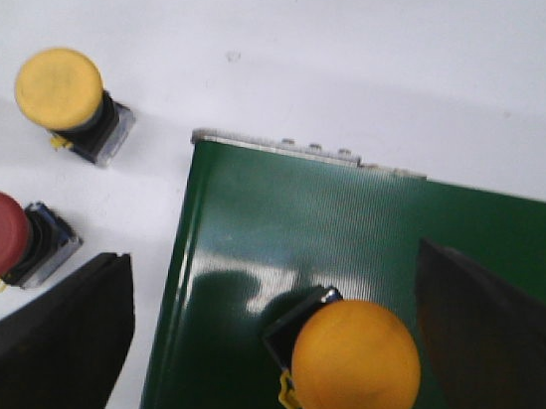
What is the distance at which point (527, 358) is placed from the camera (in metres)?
0.07

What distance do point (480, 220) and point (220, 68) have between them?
178 mm

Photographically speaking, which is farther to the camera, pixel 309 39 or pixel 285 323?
pixel 309 39

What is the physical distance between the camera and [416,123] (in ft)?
1.02

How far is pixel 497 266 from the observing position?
0.751 ft

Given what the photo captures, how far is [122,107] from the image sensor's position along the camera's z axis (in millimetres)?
277

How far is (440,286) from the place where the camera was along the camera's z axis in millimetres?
107

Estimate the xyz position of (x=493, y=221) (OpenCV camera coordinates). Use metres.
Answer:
(0.104, 0.008, 0.231)

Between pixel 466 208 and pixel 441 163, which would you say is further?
pixel 441 163

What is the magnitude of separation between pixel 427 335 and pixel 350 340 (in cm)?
4.4

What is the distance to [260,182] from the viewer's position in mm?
226

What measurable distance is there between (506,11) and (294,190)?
221 millimetres

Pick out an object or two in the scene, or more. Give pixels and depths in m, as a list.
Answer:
- orange-yellow button (355, 369): 0.150 m
- green belt (372, 217): 0.228 m

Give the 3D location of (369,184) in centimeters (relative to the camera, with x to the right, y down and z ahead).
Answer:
(4.5, -1.0, 22.9)

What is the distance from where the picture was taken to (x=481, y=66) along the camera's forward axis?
0.32 metres

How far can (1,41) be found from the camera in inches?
11.70

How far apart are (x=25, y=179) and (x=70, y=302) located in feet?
0.75

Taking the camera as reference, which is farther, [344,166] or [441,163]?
[441,163]
